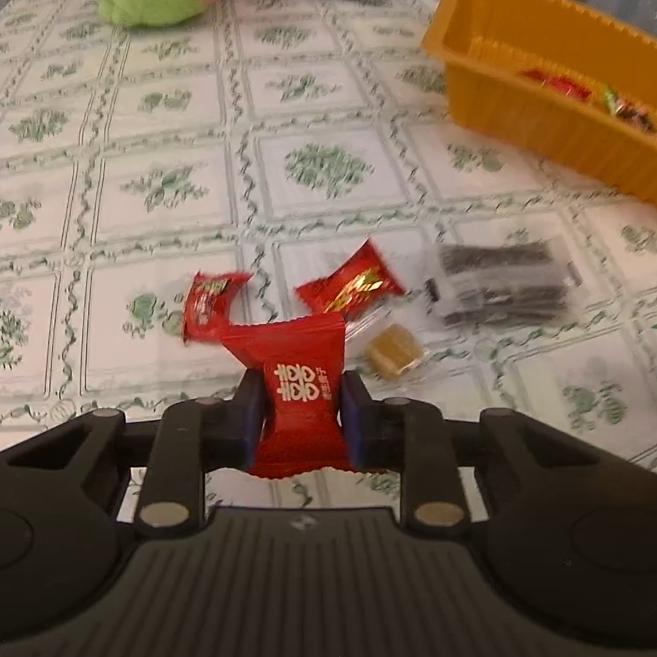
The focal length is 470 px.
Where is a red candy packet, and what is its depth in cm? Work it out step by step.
Location: (212, 292)
Opposite edges: (195, 340), (223, 274)
Span in the image = sqrt((223 - 195)**2 + (340 - 274)**2) = 72 px
True span ~ 3.3 cm
Depth = focal length * true span / span in the image = 470 * 3.3 / 72 = 21.5 cm
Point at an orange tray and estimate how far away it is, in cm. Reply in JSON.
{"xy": [495, 26], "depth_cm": 37.4}
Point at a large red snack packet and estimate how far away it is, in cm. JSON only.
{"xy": [306, 378], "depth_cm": 14.0}
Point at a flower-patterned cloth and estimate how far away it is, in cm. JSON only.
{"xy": [86, 165], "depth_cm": 27.8}
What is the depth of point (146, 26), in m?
0.392
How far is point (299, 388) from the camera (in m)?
0.138
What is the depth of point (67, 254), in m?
0.237
